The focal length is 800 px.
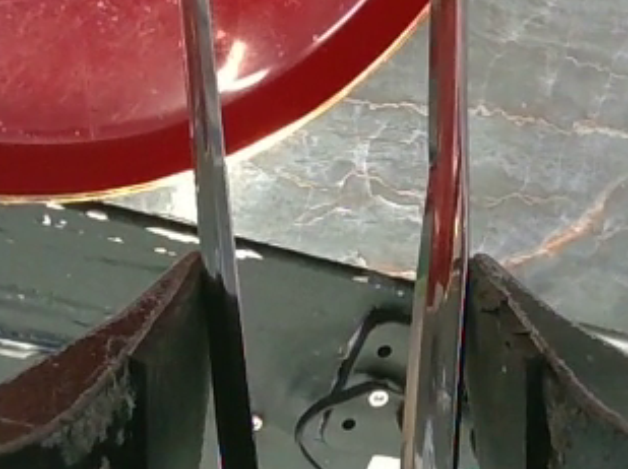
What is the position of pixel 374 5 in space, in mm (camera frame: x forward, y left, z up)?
(262, -20, 77)

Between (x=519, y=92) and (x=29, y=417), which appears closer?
(x=29, y=417)

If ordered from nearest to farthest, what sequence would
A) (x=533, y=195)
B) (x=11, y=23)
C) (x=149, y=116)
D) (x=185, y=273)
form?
1. (x=185, y=273)
2. (x=11, y=23)
3. (x=149, y=116)
4. (x=533, y=195)

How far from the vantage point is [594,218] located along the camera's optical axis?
1.084 ft

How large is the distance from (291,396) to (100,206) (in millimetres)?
119

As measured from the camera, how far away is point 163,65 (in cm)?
26.7

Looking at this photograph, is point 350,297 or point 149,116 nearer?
point 149,116

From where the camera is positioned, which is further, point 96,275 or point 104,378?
point 96,275

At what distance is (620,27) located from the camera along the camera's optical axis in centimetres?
29.0

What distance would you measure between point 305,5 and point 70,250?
0.126 m

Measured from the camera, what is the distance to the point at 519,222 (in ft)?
1.069

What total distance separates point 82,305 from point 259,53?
120 mm

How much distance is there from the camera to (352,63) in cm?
25.8

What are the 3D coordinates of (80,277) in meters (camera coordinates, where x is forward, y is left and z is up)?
(0.306, 0.088, -0.016)

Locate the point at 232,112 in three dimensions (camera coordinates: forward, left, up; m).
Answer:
(0.271, 0.028, 0.042)

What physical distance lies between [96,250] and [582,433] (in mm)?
249

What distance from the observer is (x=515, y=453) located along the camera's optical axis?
10.4 cm

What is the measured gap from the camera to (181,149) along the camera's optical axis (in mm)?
269

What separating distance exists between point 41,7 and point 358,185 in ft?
0.422

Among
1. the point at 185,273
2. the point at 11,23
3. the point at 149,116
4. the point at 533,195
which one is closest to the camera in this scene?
the point at 185,273

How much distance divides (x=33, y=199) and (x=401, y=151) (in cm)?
13.2

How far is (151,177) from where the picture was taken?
0.863ft

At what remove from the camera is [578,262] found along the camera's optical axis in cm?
34.1
